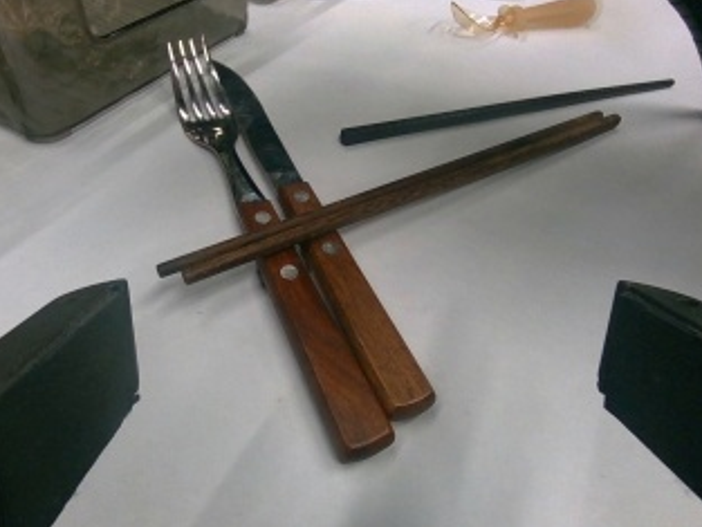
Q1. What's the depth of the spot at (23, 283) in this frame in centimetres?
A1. 15.2 cm.

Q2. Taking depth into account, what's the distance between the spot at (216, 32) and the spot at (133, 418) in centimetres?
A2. 21.3 cm.

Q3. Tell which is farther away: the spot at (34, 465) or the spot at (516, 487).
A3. The spot at (516, 487).

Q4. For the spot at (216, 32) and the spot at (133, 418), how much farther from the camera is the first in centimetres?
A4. 12.9 cm.

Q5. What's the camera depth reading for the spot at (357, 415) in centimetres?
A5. 13.2 cm.

